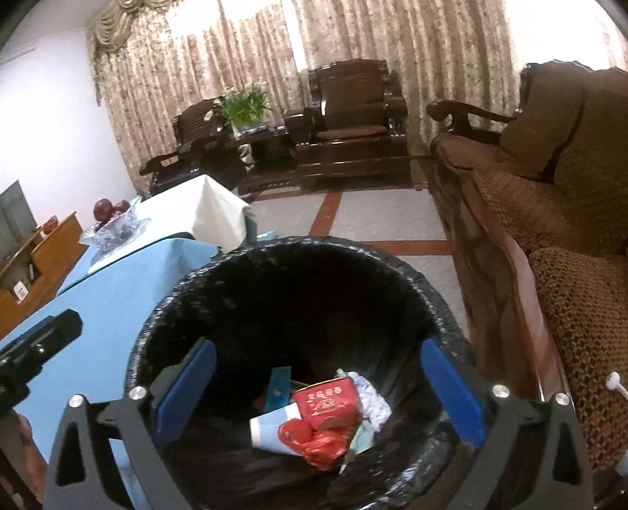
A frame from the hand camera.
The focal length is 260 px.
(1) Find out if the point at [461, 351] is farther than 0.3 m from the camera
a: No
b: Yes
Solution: a: No
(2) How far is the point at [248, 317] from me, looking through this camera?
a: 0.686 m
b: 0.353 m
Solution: b: 0.353 m
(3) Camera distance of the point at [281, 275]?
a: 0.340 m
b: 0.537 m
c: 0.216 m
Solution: a: 0.340 m
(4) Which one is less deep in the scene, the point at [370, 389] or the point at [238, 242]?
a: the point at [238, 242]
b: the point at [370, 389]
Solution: b: the point at [370, 389]
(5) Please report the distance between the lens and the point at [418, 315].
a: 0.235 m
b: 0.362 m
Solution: a: 0.235 m
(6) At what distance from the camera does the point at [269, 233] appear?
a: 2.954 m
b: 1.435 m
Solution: b: 1.435 m
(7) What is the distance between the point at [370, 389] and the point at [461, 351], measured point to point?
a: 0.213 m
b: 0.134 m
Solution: a: 0.213 m
